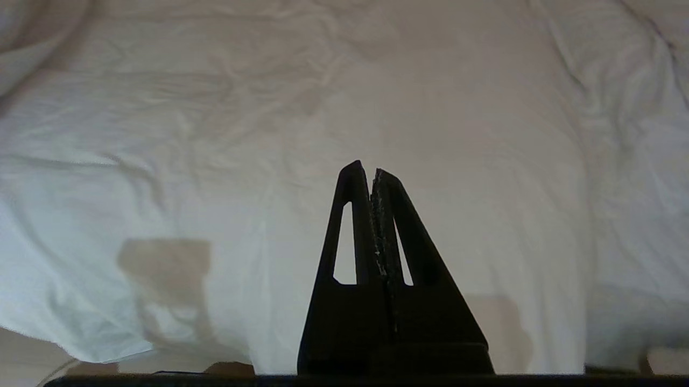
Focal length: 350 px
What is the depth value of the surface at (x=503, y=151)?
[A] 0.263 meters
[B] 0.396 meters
[B] 0.396 meters
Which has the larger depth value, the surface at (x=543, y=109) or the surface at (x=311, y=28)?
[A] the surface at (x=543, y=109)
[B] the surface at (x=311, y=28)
[B] the surface at (x=311, y=28)
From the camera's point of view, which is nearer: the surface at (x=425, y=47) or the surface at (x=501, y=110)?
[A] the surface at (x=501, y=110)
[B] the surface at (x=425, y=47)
[A] the surface at (x=501, y=110)
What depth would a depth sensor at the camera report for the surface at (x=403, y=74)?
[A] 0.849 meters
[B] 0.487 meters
[B] 0.487 meters
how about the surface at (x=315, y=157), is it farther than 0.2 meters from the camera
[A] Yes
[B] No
[A] Yes
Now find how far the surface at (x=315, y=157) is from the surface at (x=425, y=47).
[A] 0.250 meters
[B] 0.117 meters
[A] 0.250 meters
